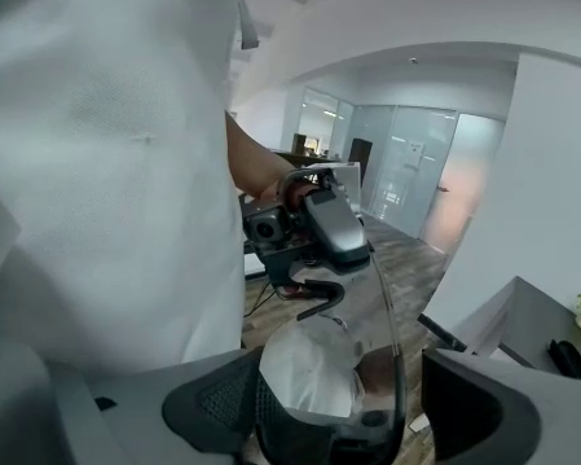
**Order point column 268, row 257 and point column 450, row 179 by distance to the camera: which is closest?**
Point column 268, row 257

**depth of point column 489, row 257**
0.79 m

**How far away from the viewer does point column 397, row 255 sit?**
2.32 m

